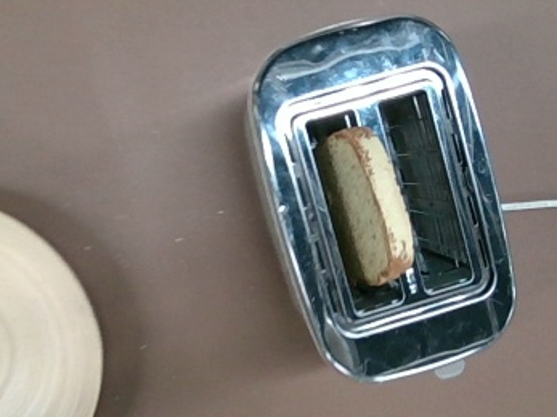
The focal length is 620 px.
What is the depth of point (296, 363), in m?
0.608
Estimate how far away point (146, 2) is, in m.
0.562
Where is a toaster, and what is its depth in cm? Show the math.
Pixel: (304, 239)
Endpoints: (334, 26), (430, 367)
Span in pixels = sqrt((430 - 334)**2 + (367 - 26)**2) = 354 px
True span ~ 24.4 cm
Distance from the camera = focal length * true span / span in pixels = 620 * 24.4 / 354 = 42.7 cm
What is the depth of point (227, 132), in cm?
58.0
